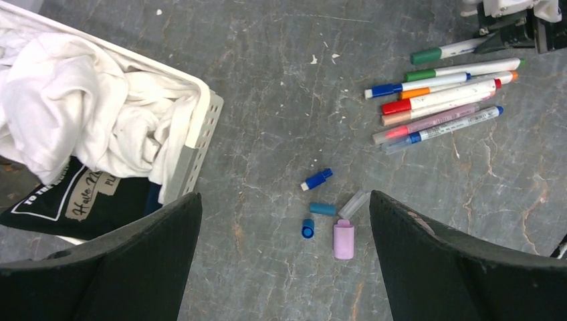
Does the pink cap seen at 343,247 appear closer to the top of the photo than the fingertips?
No.

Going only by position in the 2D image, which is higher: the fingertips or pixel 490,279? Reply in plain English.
The fingertips are higher in the 2D image.

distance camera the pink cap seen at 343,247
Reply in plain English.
Seen from the camera, the pink cap seen at 343,247 lies at a depth of 0.338 m.

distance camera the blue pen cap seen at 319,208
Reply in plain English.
Seen from the camera, the blue pen cap seen at 319,208 lies at a depth of 0.347 m.

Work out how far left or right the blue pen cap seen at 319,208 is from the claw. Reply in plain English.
For the fingers to line up with the blue pen cap seen at 319,208, the hand should shift 0.041 m right.

